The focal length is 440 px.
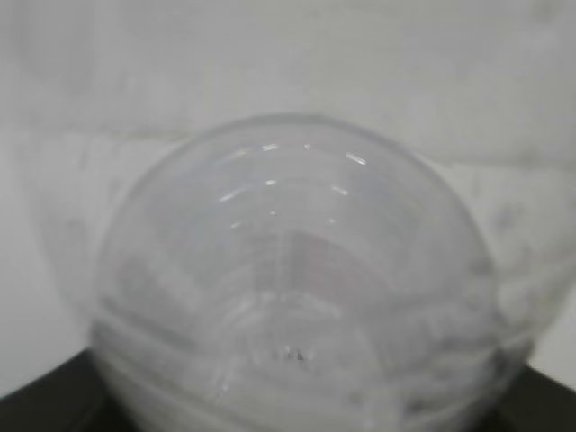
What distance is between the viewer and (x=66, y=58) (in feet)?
1.169

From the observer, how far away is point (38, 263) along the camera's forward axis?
1.011ft

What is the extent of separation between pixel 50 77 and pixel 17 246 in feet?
0.453

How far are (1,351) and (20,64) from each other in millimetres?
225

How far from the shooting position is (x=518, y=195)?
36.0 cm

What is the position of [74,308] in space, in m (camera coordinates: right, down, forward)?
(-0.138, 0.069, 0.285)

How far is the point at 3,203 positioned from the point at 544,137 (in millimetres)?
442

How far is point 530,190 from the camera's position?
36.6 centimetres

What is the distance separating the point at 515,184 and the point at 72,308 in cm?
34.5

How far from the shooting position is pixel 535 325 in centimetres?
28.4

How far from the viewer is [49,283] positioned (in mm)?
297

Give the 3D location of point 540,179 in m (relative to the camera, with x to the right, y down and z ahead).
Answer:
(0.210, -0.017, 0.374)

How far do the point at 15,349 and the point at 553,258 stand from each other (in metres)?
0.359

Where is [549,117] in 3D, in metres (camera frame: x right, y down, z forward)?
(0.216, -0.069, 0.371)

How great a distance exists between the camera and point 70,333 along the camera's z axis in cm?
27.2

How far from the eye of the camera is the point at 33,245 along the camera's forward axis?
1.046 feet

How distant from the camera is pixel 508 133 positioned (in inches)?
14.70
